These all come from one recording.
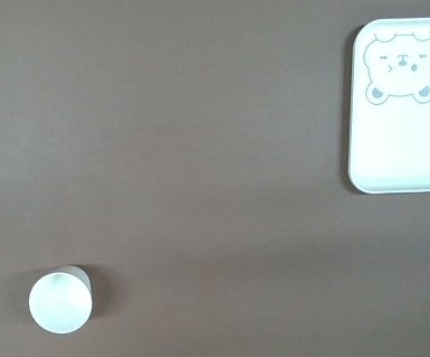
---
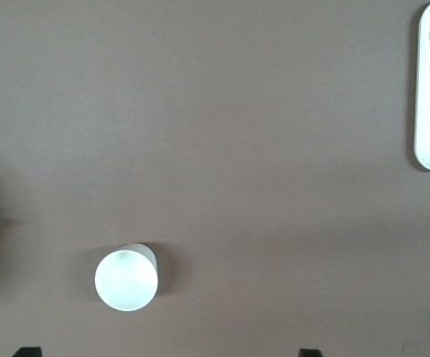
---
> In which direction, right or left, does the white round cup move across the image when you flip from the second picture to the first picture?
left
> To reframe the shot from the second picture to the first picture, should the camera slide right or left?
right
